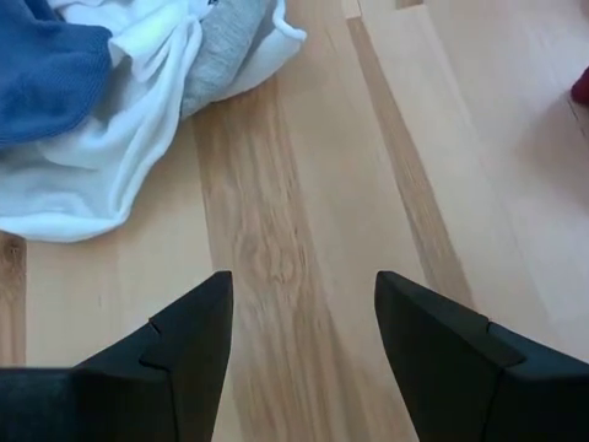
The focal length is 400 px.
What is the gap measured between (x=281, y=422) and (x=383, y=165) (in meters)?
0.120

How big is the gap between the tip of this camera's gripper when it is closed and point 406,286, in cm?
2.8

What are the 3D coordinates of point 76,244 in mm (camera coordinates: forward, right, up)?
(178, -102, -11)

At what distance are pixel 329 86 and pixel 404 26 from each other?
0.054 metres

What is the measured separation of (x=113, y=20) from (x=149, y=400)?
0.192 m

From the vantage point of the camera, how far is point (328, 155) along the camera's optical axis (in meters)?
0.191

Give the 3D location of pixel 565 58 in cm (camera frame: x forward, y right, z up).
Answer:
(20.7, 13.4, 8.1)

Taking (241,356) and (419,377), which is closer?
(419,377)

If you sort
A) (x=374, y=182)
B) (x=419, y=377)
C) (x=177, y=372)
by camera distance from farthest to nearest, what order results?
1. (x=374, y=182)
2. (x=419, y=377)
3. (x=177, y=372)

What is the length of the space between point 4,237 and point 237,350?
125 mm

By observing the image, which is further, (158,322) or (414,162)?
(414,162)

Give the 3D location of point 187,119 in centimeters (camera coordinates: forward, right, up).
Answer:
(19.8, -5.5, 5.1)

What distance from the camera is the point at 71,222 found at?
0.531 feet

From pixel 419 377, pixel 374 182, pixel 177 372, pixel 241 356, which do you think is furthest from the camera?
pixel 374 182

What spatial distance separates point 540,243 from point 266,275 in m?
0.118

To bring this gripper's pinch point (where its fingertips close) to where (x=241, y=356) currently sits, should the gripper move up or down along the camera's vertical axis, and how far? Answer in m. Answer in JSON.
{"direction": "down", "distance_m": 0.036}

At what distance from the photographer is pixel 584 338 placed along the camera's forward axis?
0.165 meters

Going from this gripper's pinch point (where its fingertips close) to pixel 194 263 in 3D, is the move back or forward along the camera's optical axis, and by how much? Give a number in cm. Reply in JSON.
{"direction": "forward", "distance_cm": 6.6}

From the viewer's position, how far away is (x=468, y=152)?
191 millimetres

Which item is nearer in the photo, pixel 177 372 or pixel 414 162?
pixel 177 372

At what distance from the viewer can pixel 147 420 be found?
4.9 centimetres

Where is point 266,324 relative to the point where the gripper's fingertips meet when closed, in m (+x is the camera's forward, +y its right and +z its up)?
(0.057, -0.014, -0.024)

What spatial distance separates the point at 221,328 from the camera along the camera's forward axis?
0.289ft

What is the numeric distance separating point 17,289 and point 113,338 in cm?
5.3

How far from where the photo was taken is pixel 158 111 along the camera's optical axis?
15.5 cm

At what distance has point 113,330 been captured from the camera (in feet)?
0.545

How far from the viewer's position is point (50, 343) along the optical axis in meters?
0.165
